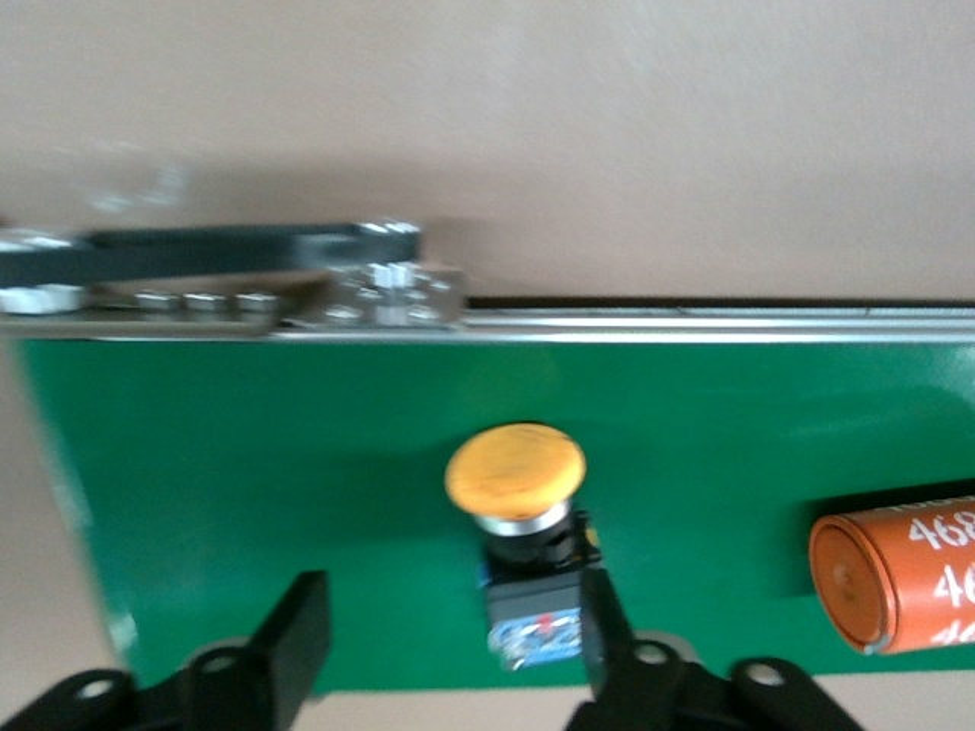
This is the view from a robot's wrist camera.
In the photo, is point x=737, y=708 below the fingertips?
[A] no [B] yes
[B]
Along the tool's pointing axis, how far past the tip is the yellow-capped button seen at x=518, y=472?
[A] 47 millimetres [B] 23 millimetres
[B]
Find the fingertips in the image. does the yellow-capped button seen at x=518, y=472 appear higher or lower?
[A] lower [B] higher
[B]
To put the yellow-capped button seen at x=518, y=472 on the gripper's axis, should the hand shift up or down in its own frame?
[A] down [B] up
[B]
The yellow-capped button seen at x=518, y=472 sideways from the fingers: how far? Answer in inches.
Right 0.7 inches.
